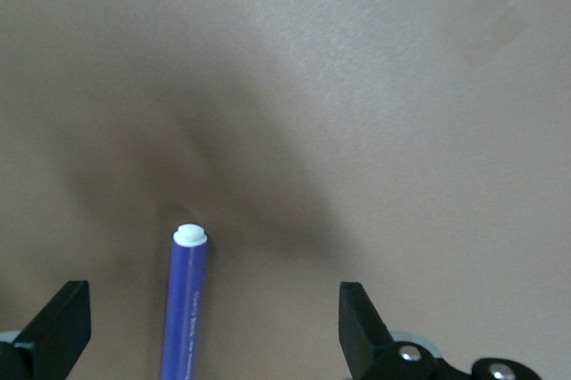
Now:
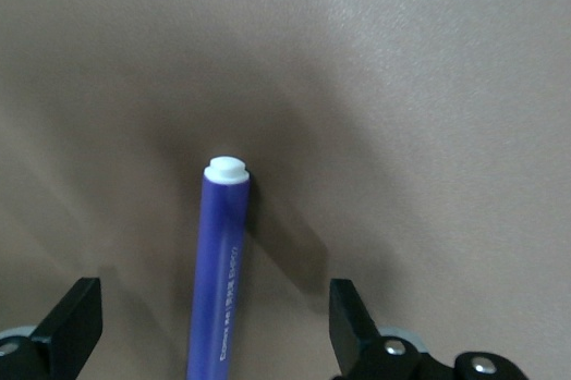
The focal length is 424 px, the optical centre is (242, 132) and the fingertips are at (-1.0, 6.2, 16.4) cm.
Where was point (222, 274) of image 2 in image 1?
[186, 315]
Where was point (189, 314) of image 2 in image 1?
[161, 345]
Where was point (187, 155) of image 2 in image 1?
[158, 210]
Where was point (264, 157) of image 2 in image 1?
[219, 222]
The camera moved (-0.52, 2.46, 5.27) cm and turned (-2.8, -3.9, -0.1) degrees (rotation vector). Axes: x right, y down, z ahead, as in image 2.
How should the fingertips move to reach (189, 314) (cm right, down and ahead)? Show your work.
Match in image 1: (161, 345)
Lens distortion: small
Corrected for the turn = (161, 345) rotated by (2.8, 3.9, 0.1) degrees = (192, 317)
Disparity in x = 192 - 189 = 3 px, too small to triangulate
Depth ≈ 16.1 cm
Right of the camera = (x - centre x) * depth / focal length = (189 - 242) * 16.1 / 424 = -2.0 cm
Down from the camera = (y - centre y) * depth / focal length = (314 - 132) * 16.1 / 424 = 6.9 cm
From the fingertips = (right, down, depth) - fingertips = (-2.0, 6.9, 16.1) - (-1.0, 6.2, 16.4) = (-1.0, 0.7, -0.3) cm
Is that point where the fingertips would close? yes
